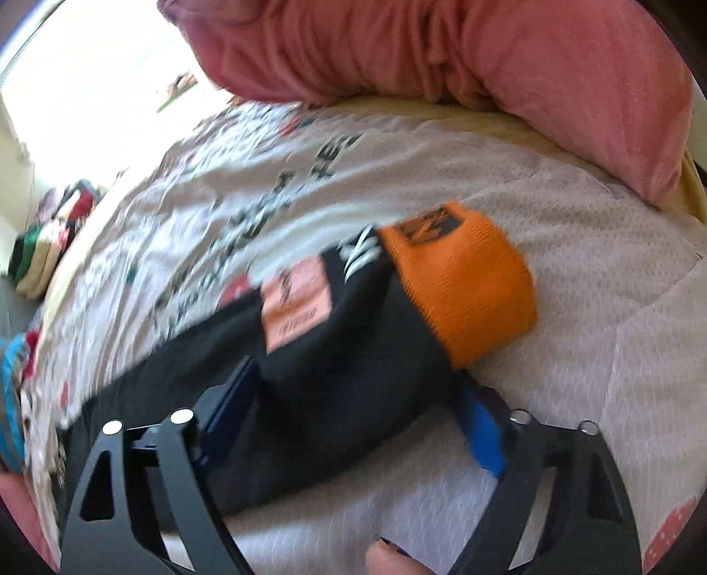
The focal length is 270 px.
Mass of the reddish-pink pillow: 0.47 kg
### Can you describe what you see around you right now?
I'm looking at a bed with a pale printed sheet, and a dark piece of fabric with an orange end lies in front of my gripper. A plump reddish-pink pillow or cushion rests further back. Some colorful folded fabric is off to the left, and a bright area fills the upper left.

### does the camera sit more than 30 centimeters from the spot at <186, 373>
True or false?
False

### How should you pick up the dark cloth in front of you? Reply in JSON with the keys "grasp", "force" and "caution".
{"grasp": "pinch a fold of the dark fabric between both fingers", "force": "gentle but firm enough that the cloth doesn't slip", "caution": "avoid catching the bed sheet underneath"}

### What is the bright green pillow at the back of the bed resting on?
The pillow at the back is reddish-pink, not green, and it's resting on the bed.

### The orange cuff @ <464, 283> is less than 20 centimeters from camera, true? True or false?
True

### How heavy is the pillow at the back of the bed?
0.47 kg

